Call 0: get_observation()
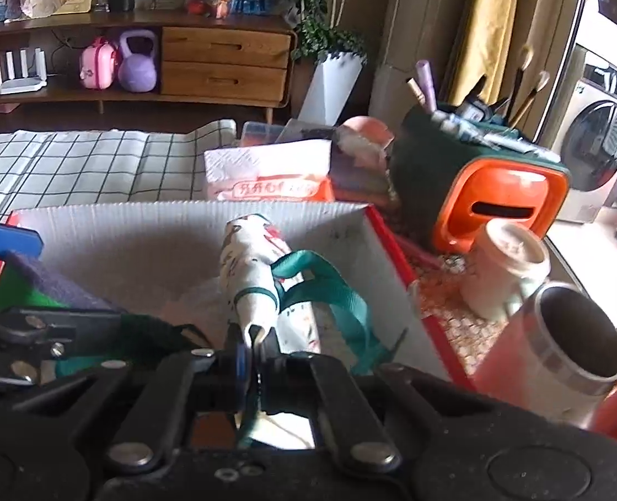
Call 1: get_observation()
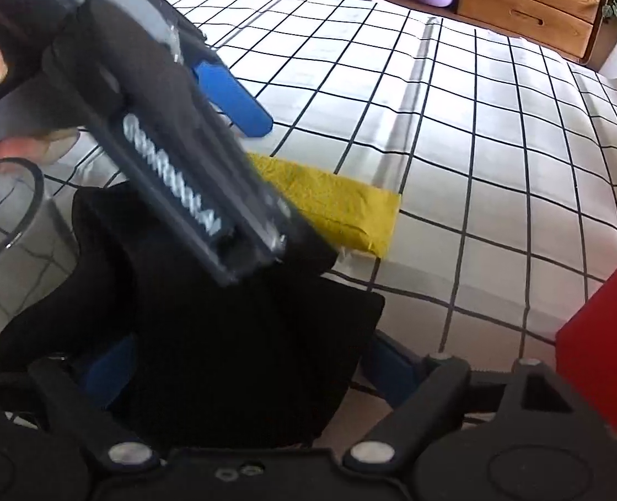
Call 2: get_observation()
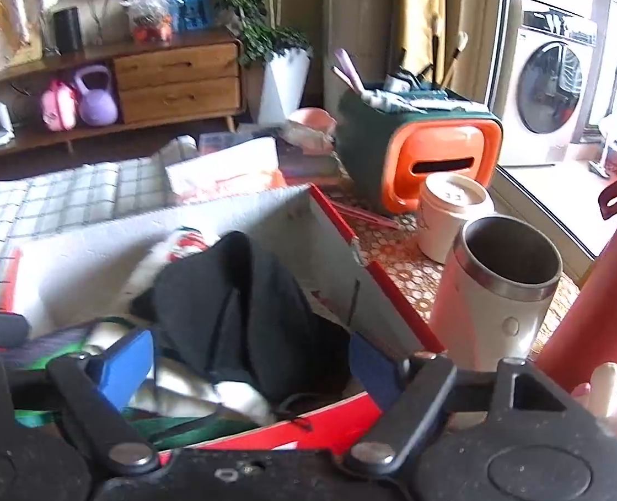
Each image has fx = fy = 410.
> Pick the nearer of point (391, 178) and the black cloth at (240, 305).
The black cloth at (240, 305).
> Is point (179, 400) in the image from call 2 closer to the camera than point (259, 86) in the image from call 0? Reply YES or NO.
YES.
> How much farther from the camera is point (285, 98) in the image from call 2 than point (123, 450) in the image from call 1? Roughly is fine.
1.6 m.
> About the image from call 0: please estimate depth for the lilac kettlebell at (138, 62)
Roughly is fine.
About 1.4 m.
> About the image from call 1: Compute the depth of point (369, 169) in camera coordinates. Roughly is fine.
About 0.2 m.
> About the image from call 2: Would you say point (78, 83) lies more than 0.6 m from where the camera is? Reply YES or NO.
YES.
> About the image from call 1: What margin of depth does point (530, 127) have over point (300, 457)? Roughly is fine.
About 0.2 m.
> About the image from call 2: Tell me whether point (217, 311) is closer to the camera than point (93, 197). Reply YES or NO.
YES.
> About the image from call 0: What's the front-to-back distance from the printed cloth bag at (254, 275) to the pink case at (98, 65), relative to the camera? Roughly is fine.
About 1.2 m.
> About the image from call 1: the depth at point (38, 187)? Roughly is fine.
About 0.1 m.
